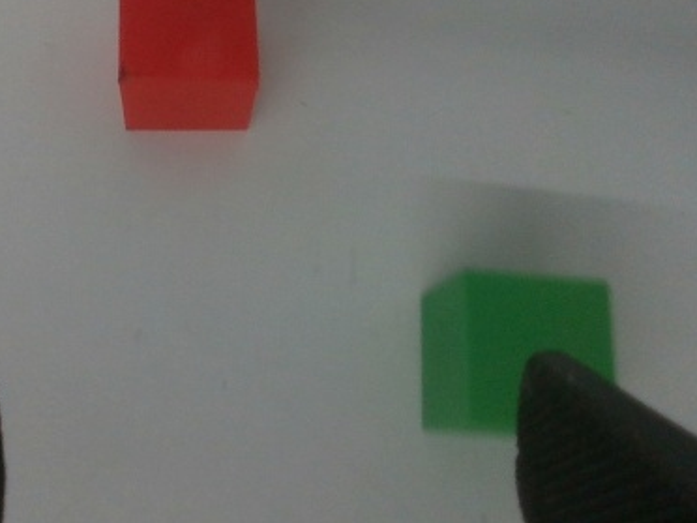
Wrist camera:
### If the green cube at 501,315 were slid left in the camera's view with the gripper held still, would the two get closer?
Yes

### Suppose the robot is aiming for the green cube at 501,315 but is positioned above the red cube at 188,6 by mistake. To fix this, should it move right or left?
Right

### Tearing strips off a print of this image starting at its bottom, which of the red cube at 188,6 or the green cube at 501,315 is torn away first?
The green cube

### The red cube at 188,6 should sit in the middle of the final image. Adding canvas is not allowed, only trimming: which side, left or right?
Right

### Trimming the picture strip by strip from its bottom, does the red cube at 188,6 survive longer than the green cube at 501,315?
Yes

